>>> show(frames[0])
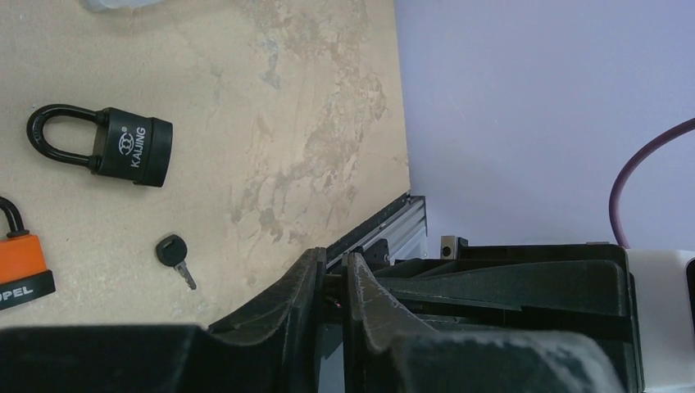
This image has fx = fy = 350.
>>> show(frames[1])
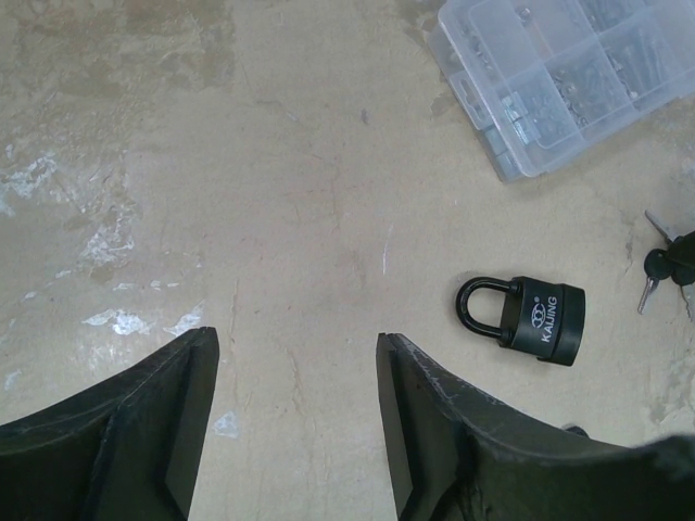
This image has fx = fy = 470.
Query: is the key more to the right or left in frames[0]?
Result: left
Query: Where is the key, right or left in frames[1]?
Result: right
